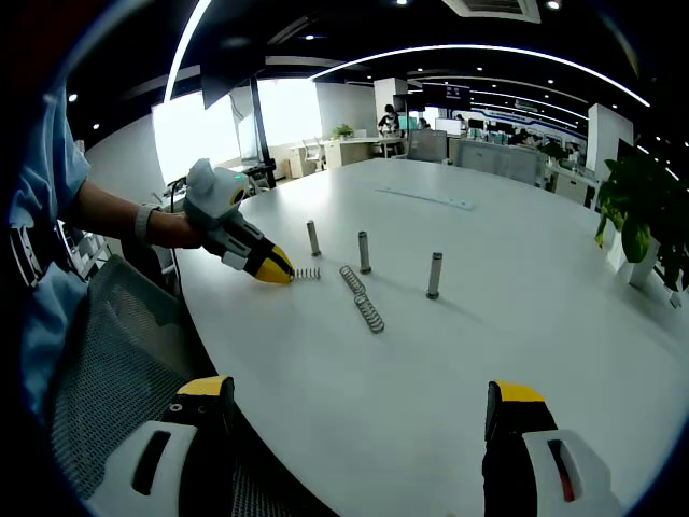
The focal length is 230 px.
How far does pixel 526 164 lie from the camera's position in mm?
744

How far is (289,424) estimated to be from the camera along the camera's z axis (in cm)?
15.8

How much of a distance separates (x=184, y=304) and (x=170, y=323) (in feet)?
0.187

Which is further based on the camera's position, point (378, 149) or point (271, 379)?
point (378, 149)

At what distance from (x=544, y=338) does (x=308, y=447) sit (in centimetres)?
26.7

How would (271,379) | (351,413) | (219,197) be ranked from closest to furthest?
(351,413) < (271,379) < (219,197)

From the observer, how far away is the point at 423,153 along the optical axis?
208.7cm

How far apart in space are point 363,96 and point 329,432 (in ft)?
19.634

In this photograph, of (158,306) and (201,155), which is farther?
(201,155)

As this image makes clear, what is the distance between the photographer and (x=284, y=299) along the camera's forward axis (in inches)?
11.39

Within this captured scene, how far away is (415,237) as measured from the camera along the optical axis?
39.1 centimetres

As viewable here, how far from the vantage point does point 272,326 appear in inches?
9.94

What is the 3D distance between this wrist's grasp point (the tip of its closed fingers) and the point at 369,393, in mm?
69

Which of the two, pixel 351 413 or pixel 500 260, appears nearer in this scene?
pixel 351 413

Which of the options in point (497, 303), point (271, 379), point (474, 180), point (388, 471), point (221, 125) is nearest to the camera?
point (388, 471)

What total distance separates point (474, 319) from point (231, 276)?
0.364 m

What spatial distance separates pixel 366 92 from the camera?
420.5cm

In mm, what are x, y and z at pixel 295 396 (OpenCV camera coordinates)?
(-53, 110, 181)

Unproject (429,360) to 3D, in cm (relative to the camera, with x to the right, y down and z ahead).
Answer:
(7.2, 8.1, 20.0)

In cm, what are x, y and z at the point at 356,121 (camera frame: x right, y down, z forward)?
(6.7, -357.1, 445.2)

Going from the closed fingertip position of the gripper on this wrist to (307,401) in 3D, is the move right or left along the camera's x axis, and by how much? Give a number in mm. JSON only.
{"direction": "left", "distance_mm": 45}

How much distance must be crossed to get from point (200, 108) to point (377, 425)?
4.600m

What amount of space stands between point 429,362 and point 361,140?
11.830 ft

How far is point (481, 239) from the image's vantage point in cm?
37.1

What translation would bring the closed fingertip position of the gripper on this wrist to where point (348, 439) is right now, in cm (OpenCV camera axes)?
(-0.9, 6.8, 2.1)

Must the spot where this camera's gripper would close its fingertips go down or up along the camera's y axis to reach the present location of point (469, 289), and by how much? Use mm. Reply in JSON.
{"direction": "up", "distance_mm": 43}

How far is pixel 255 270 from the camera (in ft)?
0.907
